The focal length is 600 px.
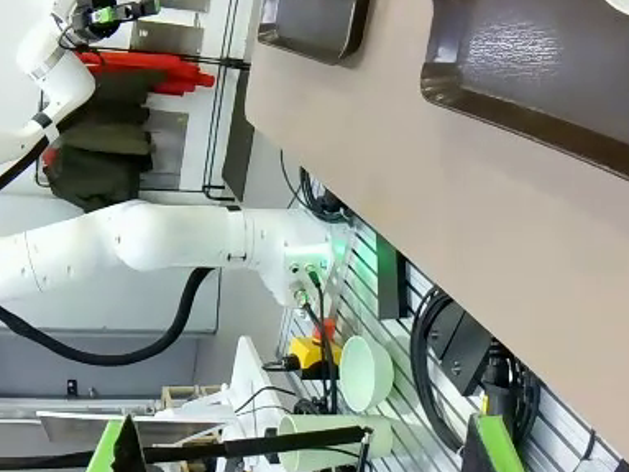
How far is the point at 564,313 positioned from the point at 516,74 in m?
0.183

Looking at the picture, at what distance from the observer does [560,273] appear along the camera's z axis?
1.256 ft

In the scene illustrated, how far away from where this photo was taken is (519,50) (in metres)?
0.429

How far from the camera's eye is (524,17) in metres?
0.419

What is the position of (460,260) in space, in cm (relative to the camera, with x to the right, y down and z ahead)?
(12.5, 2.0, 50.0)

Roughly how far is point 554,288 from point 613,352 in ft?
0.226

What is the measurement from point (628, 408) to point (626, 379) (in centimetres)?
1.8

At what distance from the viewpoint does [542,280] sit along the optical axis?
400mm

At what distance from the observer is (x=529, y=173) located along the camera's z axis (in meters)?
0.414

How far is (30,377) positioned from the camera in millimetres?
3697

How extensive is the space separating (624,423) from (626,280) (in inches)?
3.39

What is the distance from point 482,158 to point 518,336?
0.476 ft

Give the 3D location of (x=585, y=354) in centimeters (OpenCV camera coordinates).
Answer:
(17.5, 7.4, 35.3)

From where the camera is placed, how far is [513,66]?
437 mm

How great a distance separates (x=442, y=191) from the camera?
20.86 inches

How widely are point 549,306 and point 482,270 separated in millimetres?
87

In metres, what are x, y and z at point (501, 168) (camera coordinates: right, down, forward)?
(0.145, -0.053, 0.446)

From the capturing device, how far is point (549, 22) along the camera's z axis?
39.4 cm
